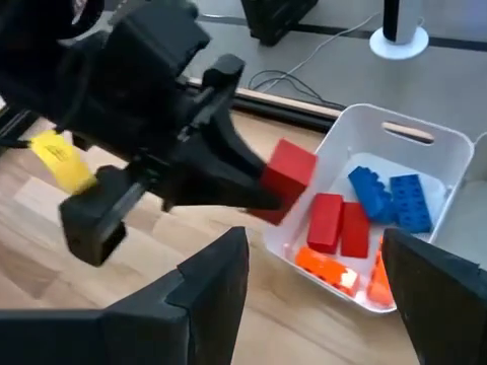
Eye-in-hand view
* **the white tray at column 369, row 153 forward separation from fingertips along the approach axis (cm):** 31.4
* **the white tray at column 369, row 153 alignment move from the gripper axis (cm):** right by 9.2; down by 5.5
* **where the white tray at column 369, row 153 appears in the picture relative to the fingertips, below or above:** above
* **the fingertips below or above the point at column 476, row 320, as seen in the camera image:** above
